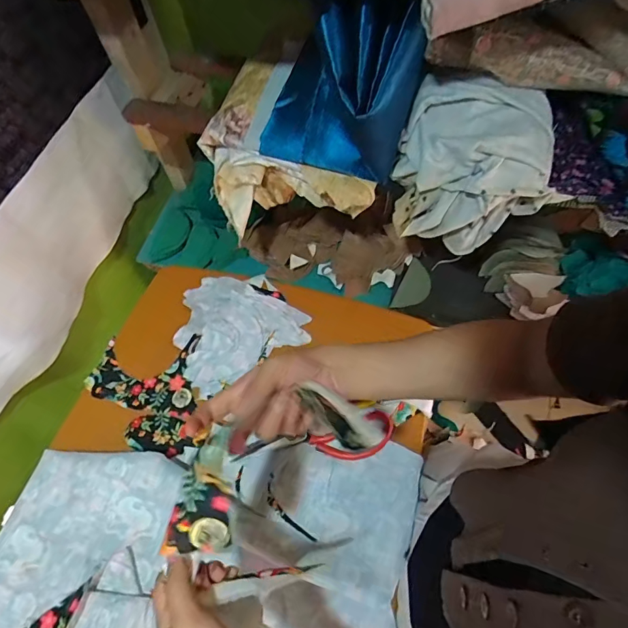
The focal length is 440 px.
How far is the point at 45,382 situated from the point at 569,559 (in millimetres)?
864

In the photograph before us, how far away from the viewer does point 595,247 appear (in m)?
0.802

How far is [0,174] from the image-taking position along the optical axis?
2.000 feet

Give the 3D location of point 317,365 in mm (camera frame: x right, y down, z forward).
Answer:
(3, 46, 396)

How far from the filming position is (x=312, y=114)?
0.574 metres

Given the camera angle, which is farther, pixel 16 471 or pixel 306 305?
pixel 16 471

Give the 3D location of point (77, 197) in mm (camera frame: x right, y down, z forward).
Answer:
(-406, -200, 752)

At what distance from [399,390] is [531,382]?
0.114 meters

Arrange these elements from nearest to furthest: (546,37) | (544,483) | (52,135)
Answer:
(544,483) < (546,37) < (52,135)

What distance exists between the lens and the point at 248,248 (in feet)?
2.749

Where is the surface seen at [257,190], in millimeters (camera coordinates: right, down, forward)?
(-83, -180, 640)

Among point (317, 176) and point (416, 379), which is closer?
point (416, 379)

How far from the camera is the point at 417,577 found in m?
0.407

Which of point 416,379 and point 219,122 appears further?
point 219,122

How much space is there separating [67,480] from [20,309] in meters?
0.284

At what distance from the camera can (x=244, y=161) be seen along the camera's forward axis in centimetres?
59.7

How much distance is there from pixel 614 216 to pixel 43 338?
2.815 feet

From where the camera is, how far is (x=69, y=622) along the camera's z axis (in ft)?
1.592

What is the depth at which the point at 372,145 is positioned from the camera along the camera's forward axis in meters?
0.511

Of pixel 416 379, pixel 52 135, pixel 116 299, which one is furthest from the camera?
pixel 116 299

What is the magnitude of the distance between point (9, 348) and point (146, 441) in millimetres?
286

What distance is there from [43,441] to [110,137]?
577 mm

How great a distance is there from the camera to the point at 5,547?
54.3 cm
